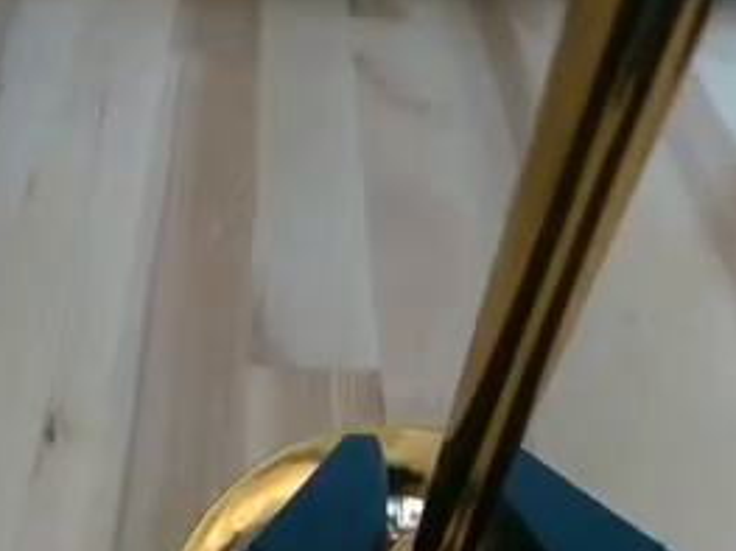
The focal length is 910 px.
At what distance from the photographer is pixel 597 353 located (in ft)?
1.090

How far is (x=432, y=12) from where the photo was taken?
1.687ft

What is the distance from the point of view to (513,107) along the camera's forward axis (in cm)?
45.1

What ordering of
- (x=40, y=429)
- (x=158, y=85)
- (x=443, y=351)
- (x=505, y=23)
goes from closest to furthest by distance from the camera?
(x=40, y=429)
(x=443, y=351)
(x=158, y=85)
(x=505, y=23)

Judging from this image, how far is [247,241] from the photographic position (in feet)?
1.167

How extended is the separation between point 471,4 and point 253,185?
21.6 centimetres

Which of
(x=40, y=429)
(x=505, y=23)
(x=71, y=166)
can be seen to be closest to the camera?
(x=40, y=429)

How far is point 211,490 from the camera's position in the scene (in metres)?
0.271

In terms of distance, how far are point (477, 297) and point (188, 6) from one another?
0.248 meters

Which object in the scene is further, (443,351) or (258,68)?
(258,68)

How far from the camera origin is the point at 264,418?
29.3 cm

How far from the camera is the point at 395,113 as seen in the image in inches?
17.14

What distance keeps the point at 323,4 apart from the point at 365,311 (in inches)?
9.39

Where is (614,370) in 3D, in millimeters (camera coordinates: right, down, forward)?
(88, 34, 327)

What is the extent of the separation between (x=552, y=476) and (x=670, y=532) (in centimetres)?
21.0

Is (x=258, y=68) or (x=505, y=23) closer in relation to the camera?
(x=258, y=68)

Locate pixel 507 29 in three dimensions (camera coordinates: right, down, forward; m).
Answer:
(0.077, -0.135, 0.510)

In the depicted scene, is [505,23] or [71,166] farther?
[505,23]

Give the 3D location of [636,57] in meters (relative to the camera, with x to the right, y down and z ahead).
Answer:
(0.014, -0.011, 0.048)

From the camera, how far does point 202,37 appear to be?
466mm

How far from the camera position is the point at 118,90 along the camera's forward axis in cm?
42.3

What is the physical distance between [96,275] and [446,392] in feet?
0.443

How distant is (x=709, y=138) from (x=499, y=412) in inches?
16.47
